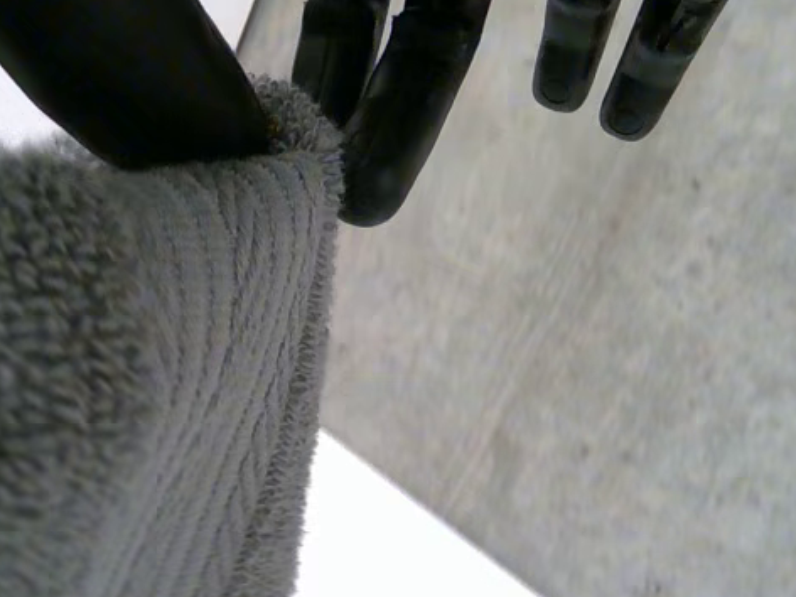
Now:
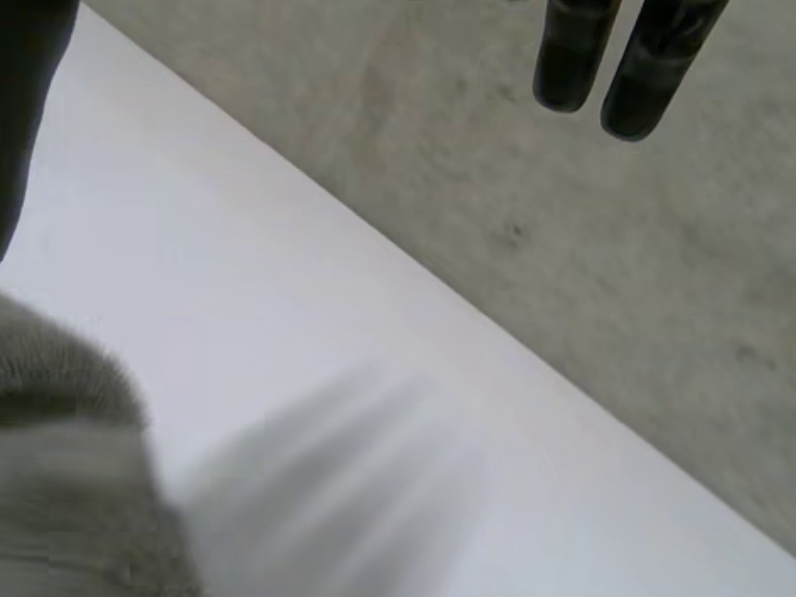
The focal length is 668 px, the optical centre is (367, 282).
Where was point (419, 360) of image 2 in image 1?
out of view
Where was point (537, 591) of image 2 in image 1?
out of view
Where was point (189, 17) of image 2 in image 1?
[332, 381]
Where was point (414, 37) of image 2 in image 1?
[535, 406]
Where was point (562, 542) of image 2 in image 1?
out of view
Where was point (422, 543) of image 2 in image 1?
out of view
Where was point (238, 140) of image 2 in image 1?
[385, 498]
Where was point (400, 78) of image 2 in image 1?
[526, 440]
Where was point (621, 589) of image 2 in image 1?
out of view
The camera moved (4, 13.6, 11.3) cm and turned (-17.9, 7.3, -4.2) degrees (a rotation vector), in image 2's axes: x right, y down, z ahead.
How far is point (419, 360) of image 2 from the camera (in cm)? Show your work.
In image 1: out of view, so can't triangulate
Depth ≈ 46.9 cm
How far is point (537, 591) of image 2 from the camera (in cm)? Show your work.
In image 1: out of view, so can't triangulate
Depth ≈ 34.8 cm
